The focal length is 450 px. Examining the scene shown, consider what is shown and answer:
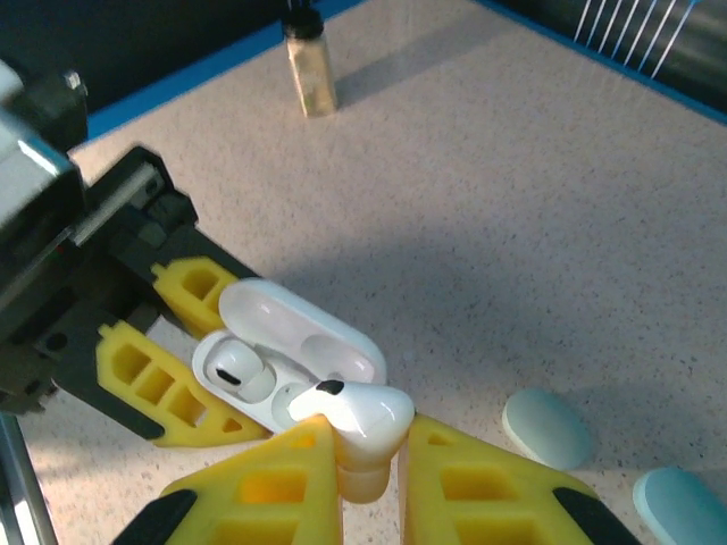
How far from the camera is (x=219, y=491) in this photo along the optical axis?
0.209ft

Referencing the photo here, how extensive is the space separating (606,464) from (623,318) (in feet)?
0.394

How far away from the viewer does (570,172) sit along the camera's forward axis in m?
0.449

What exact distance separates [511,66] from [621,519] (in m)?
0.492

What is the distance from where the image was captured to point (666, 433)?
0.316 m

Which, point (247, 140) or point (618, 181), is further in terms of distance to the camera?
point (247, 140)

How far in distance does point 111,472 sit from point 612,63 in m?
0.680

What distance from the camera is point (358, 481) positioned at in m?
0.088

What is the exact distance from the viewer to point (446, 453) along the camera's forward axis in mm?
74

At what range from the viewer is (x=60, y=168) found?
97mm

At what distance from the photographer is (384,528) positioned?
0.985 feet

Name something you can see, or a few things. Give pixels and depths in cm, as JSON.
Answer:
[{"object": "open case", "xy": [299, 352], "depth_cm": 14.2}]

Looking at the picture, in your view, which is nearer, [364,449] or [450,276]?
[364,449]

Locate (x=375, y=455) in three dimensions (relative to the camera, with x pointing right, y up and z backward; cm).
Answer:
(0.2, -3.4, -8.3)

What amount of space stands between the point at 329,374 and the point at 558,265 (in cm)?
31.4

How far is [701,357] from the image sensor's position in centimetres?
34.1

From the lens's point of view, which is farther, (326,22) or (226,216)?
(326,22)

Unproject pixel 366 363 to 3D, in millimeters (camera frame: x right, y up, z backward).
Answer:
(0, -26, -135)
